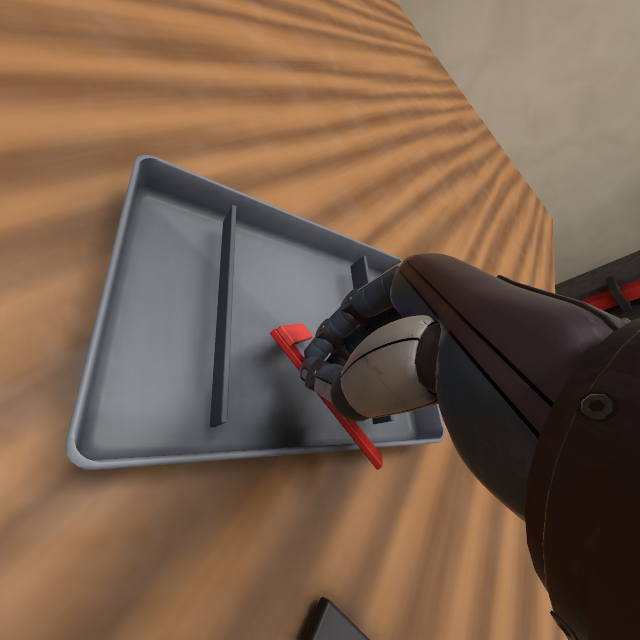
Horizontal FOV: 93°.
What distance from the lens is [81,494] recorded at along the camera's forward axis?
124mm

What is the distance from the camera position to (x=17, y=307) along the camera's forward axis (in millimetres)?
136

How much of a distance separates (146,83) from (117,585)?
0.306 metres

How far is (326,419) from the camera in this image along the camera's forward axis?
0.661 feet

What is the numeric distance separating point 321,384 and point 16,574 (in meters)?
0.126

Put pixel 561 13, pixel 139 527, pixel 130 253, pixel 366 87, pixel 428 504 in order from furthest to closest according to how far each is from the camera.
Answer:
1. pixel 561 13
2. pixel 366 87
3. pixel 428 504
4. pixel 130 253
5. pixel 139 527

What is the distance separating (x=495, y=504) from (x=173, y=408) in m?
0.285

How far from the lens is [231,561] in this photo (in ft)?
0.474

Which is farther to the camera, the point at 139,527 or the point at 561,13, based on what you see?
the point at 561,13

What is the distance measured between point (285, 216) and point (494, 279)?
6.63 inches

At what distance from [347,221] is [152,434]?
0.823 ft

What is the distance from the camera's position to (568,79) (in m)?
2.634

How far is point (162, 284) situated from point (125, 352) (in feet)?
0.143

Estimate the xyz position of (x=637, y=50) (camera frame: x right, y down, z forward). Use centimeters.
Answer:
(247.6, -210.2, 237.4)

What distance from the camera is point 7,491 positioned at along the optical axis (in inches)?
4.47

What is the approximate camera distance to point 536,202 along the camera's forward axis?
3.063ft

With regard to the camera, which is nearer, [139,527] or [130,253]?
[139,527]

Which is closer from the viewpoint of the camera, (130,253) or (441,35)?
(130,253)

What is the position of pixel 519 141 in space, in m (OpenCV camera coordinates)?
(1.978, -1.770, 3.018)

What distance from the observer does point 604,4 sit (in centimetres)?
233.5

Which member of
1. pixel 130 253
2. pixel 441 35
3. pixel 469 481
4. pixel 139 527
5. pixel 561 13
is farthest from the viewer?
pixel 441 35

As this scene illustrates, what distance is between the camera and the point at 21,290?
5.46 inches

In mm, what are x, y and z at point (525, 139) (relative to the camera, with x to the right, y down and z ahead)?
(2017, -1772, 2988)
